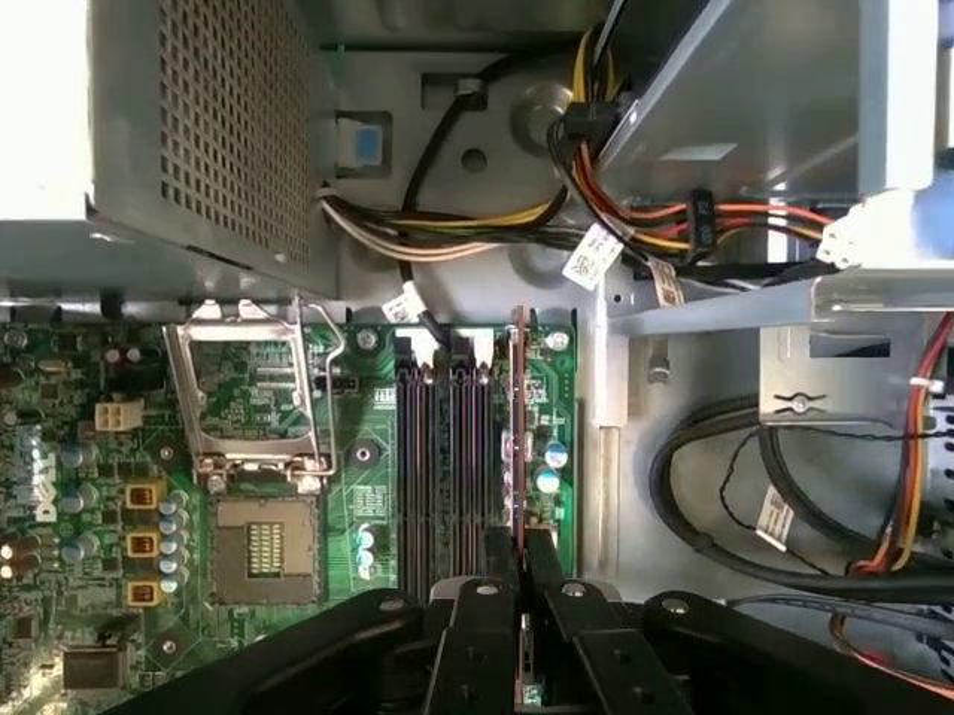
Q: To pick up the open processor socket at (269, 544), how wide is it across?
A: Something like 3.9 centimetres.
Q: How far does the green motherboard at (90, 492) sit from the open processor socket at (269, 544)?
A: Roughly 7.1 centimetres in a straight line.
